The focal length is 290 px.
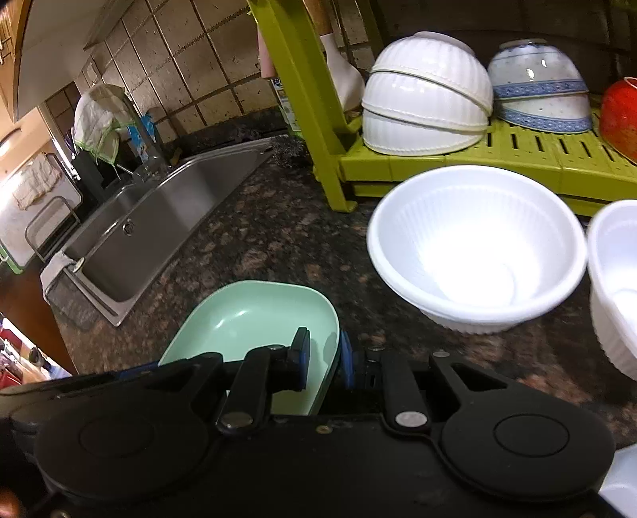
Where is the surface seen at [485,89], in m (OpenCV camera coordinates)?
(0.137, -0.147, 0.196)

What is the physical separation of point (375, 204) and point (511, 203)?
0.147 m

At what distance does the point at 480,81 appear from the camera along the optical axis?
7.51 inches

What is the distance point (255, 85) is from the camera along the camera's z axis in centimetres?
55.6

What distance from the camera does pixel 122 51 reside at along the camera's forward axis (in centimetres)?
58.3

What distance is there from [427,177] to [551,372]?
0.152m

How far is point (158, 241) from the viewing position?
2.332 feet

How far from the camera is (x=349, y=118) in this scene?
308 mm

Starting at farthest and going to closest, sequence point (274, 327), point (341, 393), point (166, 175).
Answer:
1. point (166, 175)
2. point (274, 327)
3. point (341, 393)

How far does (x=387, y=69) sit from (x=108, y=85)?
708 millimetres

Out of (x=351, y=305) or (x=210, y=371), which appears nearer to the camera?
(x=210, y=371)

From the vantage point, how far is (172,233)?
0.744 metres

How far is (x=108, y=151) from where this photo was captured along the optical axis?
0.533 meters

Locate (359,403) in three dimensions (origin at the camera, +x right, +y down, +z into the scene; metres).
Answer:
(0.019, 0.078, 0.150)

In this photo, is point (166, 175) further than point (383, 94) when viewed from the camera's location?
Yes

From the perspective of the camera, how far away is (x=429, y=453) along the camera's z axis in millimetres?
46

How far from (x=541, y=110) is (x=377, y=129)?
16.5cm

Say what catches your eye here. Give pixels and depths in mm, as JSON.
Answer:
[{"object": "white bowl", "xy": [478, 247], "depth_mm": 190}]
